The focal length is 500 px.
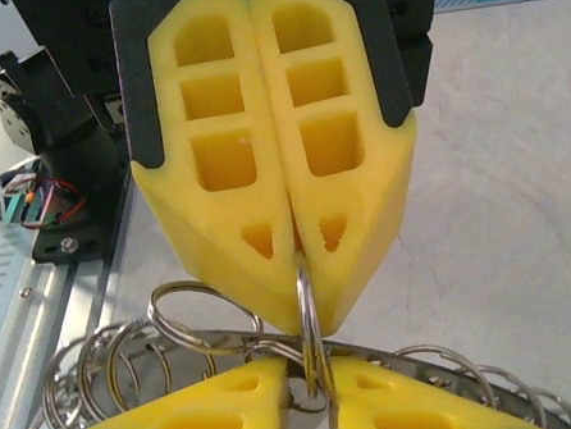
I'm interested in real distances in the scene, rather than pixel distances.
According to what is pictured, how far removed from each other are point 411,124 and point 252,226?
0.106ft

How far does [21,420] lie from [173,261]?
15.0 centimetres

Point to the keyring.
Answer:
[469,365]

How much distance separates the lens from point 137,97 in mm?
88

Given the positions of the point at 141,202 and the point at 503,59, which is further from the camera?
the point at 503,59

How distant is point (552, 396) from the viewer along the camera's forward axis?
0.307m

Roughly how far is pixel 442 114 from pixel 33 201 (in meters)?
0.399

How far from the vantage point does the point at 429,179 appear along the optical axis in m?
0.443

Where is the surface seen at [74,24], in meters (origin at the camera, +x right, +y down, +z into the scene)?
(-0.049, -0.044, 0.116)

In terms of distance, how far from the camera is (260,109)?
0.087m

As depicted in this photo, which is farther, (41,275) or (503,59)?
(503,59)

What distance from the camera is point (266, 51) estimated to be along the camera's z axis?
3.51 inches

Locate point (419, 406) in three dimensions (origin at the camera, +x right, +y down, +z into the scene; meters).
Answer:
(0.019, 0.027, 0.071)

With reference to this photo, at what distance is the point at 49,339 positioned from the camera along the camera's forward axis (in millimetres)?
385

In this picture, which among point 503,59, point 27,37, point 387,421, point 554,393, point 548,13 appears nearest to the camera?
point 387,421

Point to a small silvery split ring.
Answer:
(309, 314)

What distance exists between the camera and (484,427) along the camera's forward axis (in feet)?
0.214

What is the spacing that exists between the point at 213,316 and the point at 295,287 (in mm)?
310

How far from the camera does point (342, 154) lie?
0.301 feet
